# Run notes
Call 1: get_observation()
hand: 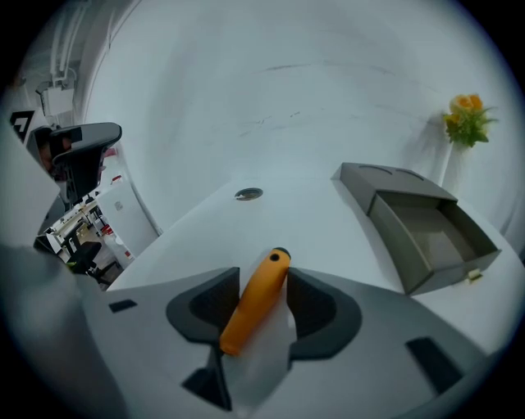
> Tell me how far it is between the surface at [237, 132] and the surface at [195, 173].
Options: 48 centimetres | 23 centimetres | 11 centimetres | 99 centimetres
23 centimetres
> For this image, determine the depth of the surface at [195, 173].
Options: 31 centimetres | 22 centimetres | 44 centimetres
44 centimetres
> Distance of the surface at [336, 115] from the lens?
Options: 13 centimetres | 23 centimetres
23 centimetres
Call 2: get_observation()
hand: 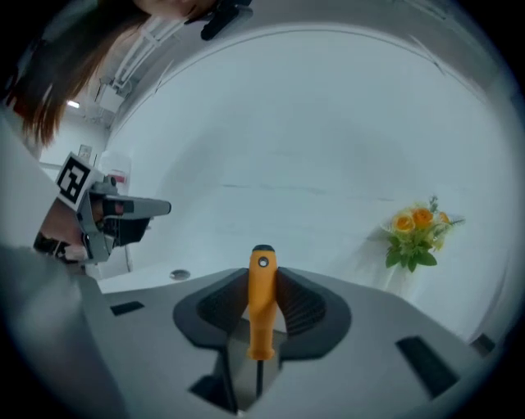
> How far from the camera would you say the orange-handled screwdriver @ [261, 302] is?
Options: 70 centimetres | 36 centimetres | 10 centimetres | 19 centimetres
10 centimetres
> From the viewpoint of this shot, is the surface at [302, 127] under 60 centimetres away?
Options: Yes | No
Yes
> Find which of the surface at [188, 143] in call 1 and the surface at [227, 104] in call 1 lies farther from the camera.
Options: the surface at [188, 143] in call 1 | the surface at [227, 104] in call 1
the surface at [188, 143] in call 1
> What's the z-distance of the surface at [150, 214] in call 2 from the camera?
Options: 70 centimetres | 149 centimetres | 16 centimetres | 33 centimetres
16 centimetres
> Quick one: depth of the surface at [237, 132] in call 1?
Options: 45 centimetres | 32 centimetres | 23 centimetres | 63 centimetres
32 centimetres
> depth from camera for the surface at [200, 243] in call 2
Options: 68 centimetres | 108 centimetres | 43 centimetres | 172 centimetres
43 centimetres
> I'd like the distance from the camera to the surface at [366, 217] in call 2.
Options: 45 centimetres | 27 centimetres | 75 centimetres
27 centimetres
